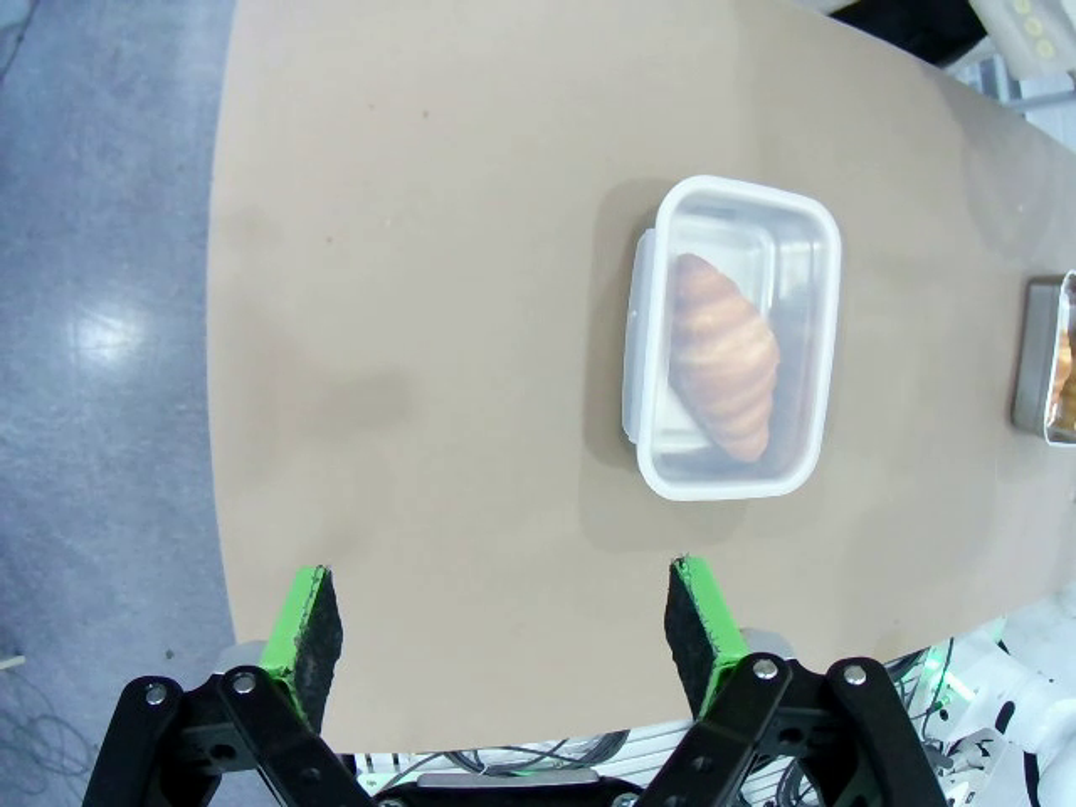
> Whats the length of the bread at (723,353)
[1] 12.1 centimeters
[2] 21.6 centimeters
[1] 12.1 centimeters
